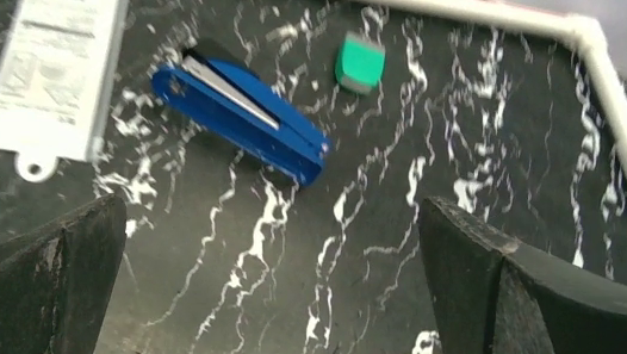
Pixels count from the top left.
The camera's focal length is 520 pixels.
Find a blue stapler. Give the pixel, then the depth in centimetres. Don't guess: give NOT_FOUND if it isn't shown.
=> column 242, row 117, 40 cm
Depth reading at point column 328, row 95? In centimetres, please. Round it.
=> 48 cm.
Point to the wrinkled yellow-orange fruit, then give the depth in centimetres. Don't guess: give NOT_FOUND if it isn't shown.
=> NOT_FOUND
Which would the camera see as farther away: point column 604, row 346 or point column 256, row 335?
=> Point column 256, row 335.
